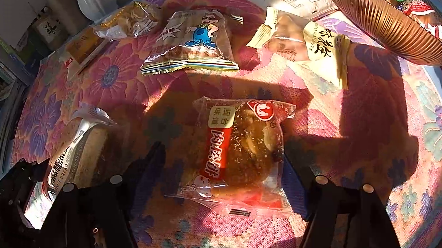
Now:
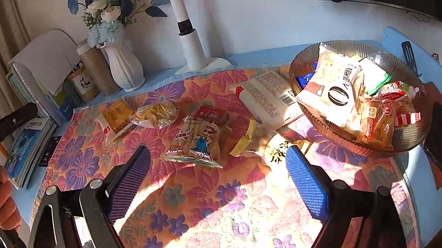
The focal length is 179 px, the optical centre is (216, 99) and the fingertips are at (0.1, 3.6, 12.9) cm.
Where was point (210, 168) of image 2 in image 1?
[217, 75]
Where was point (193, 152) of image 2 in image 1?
[188, 48]
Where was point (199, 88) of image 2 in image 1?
out of view
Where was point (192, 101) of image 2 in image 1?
[179, 5]
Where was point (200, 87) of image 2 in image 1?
out of view
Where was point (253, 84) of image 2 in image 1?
out of view
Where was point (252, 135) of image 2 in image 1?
[275, 23]
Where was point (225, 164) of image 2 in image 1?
[240, 67]
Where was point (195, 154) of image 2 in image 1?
[192, 52]
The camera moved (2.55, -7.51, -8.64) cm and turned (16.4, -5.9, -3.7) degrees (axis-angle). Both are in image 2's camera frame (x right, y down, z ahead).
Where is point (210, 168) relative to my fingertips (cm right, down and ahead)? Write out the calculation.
In image 1: (217, 75)
Lens distortion: too large to triangulate
Estimated depth ~ 24.9 cm
Right of the camera ~ -0.8 cm
Down from the camera ~ 10.1 cm
From the fingertips = (right, down, depth) - fingertips = (-0.8, 10.1, 24.9) - (0.1, 3.6, 12.9) = (-0.9, 6.5, 12.0) cm
If I closed now, would that point be between the fingertips? no
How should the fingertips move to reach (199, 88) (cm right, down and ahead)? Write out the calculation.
In image 1: out of view, so can't triangulate
Estimated depth ~ 37.8 cm
Right of the camera = (x - centre x) * depth / focal length = (199 - 216) * 37.8 / 179 = -3.6 cm
Down from the camera = (y - centre y) * depth / focal length = (88 - 99) * 37.8 / 179 = -2.3 cm
From the fingertips = (right, down, depth) - fingertips = (-3.6, -2.3, 37.8) - (0.1, 3.6, 12.9) = (-3.7, -5.9, 24.9) cm
If I closed now, would that point be between the fingertips? no
